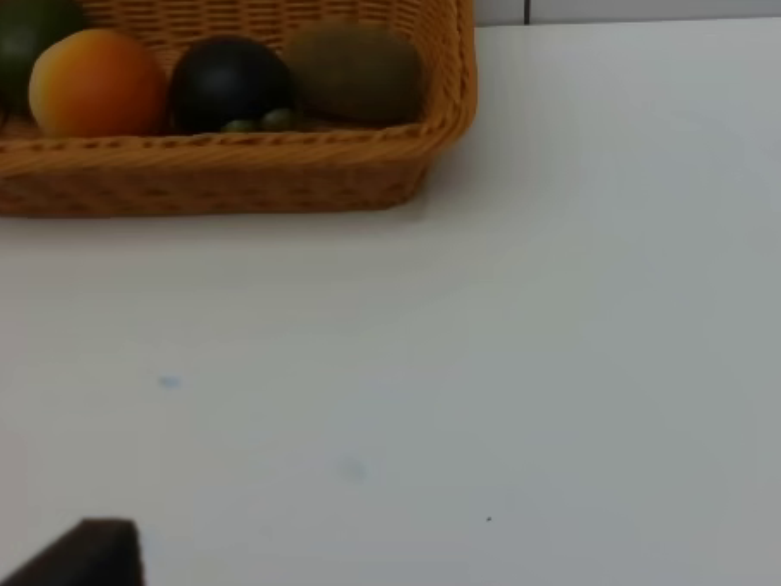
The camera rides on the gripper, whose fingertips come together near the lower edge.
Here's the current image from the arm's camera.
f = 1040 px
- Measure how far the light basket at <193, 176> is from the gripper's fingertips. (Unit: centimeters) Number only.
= 42.5
